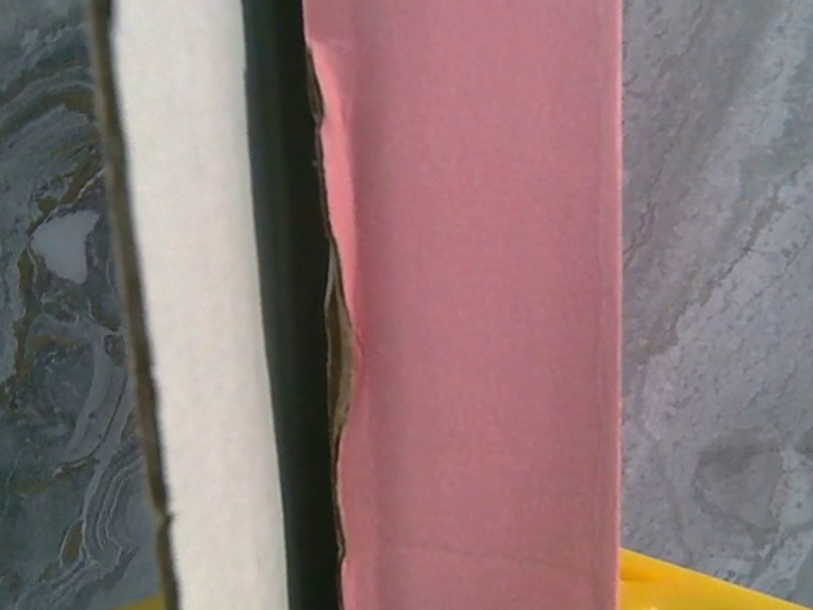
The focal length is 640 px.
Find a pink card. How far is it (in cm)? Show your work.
Position in the image: (469, 73)
Edge pixels: (353, 339), (619, 339)
Apparent span = 619 − 353 = 266 px
True span ≈ 2.4 cm
Depth = focal length × true span ÷ apparent span = 640 × 2.4 ÷ 266 = 5.8 cm
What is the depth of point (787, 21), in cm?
18.1
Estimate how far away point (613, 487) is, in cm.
6.0
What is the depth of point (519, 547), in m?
0.060
